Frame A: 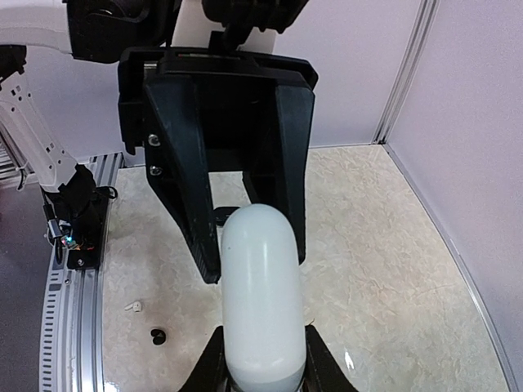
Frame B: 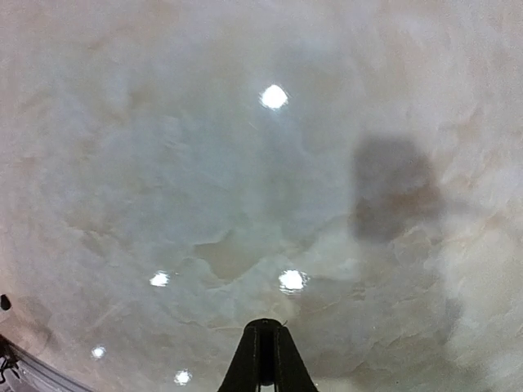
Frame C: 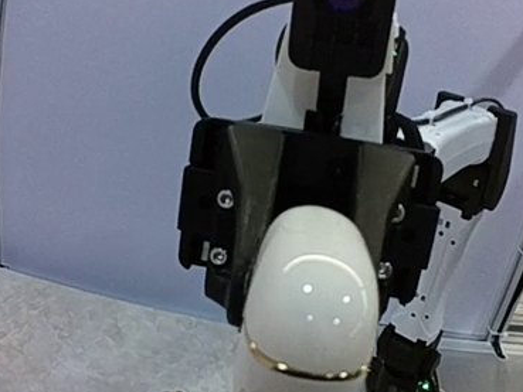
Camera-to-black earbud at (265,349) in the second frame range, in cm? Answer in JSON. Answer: {"answer_cm": 8.2}
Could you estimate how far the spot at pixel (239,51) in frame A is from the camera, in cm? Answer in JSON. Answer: {"answer_cm": 12.7}
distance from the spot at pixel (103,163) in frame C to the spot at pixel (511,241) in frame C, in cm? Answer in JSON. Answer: {"answer_cm": 74.9}
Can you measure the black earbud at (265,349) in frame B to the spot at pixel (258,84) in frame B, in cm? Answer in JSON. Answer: {"answer_cm": 11.8}
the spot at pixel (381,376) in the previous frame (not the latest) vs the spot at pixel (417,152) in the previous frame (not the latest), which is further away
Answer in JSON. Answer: {"answer": "spot at pixel (381,376) in the previous frame (not the latest)"}
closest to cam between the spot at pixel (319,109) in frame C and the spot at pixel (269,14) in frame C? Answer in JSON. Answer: {"answer": "spot at pixel (319,109) in frame C"}
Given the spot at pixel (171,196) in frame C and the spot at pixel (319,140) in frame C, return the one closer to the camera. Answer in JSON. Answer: {"answer": "spot at pixel (319,140) in frame C"}
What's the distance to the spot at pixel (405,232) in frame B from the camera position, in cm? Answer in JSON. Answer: {"answer_cm": 13.0}
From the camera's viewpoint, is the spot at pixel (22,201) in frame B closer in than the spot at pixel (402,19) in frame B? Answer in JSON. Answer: {"answer": false}
